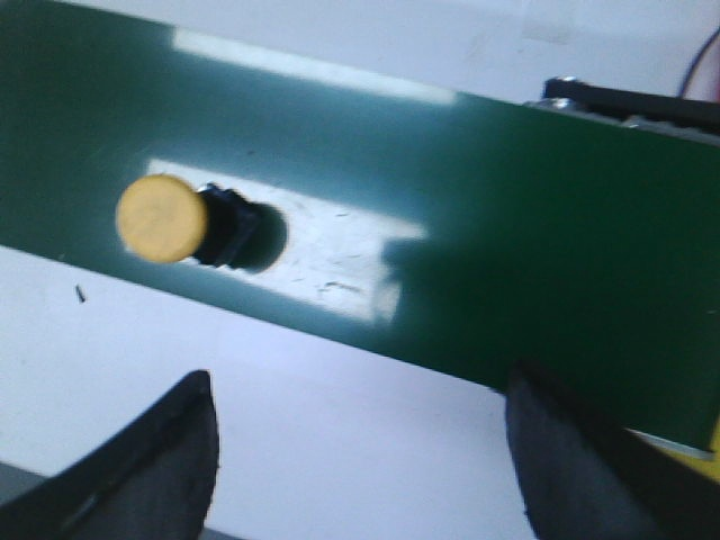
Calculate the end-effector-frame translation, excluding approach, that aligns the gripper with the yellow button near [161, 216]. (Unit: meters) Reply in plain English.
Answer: The offset is 0.084 m left and 0.006 m up.
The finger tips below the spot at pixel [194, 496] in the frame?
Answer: No.
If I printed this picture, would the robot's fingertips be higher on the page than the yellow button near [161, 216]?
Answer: No.
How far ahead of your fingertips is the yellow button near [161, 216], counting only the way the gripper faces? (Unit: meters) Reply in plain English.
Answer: Around 0.122 m to go.
